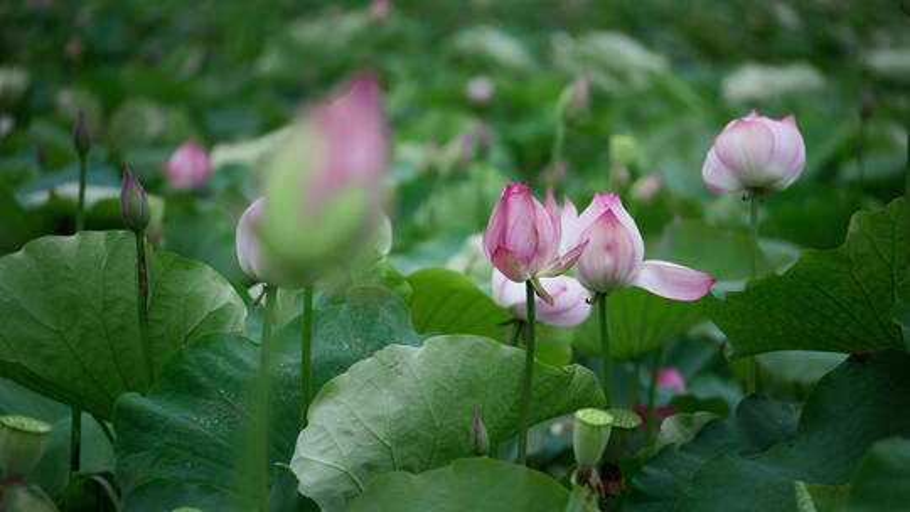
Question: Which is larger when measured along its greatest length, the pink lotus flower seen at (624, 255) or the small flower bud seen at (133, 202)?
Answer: The pink lotus flower.

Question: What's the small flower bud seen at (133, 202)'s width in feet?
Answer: 0.1 ft.

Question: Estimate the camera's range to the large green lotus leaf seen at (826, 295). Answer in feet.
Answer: 4.9 ft.

